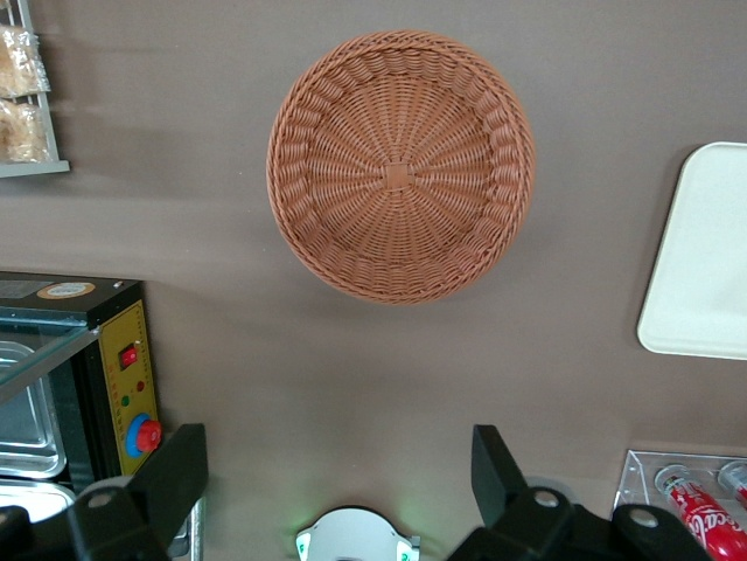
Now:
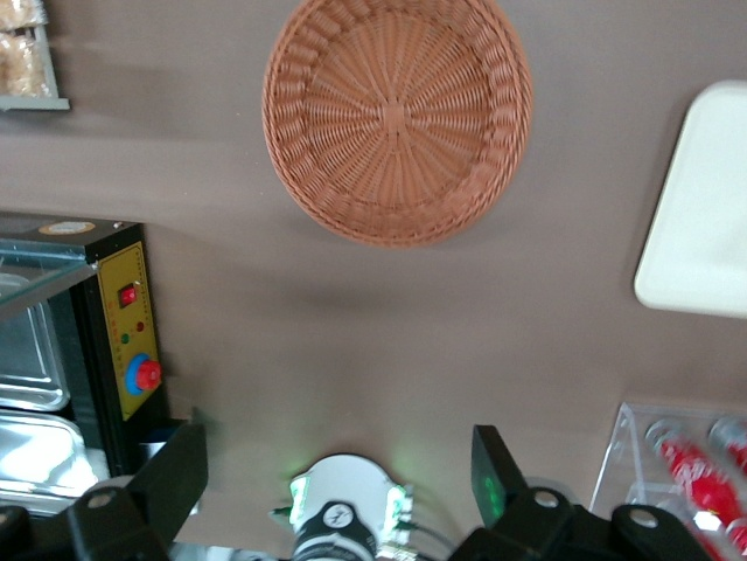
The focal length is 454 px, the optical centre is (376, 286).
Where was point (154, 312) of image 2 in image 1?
[154, 370]
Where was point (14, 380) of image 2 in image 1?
[8, 447]
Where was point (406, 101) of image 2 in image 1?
[409, 160]
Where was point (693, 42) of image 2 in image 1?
[684, 103]
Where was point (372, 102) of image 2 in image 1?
[376, 161]
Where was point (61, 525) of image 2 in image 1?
on the gripper
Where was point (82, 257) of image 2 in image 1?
[83, 323]
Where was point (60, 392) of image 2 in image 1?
[56, 457]
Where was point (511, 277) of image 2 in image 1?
[516, 327]
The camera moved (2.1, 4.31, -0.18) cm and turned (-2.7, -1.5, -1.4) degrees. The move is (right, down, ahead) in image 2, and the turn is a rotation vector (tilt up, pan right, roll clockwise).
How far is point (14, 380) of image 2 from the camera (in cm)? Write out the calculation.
Match in image 1: (8, 447)
Lens distortion: small
Without the rotation = (8, 447) rotated by (2.7, 1.5, 1.4) degrees = (29, 412)
Shift in y = 412 - 380 = 32 px
Pixels from centre = 412 - 286 = 126 px
Depth = (focal length * move down - pixels from centre * move ahead) / shift = (454 * 4.31 - 126 * (-0.18)) / 32 = (1956.74 - (-22.68)) / 32 = 1979.42 / 32 = 61.9 cm
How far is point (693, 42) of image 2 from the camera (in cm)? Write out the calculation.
Match in image 1: (684, 103)
Lens distortion: small
Without the rotation = (684, 103) rotated by (2.7, 1.5, 1.4) degrees = (713, 82)
Shift in y = 82 - 42 = 40 px
Pixels from centre = 82 - 286 = -204 px
Depth = (focal length * move down - pixels from centre * move ahead) / shift = (454 * 4.31 - (-204) * (-0.18)) / 40 = (1956.74 - 36.72) / 40 = 1920.02 / 40 = 48.0 cm
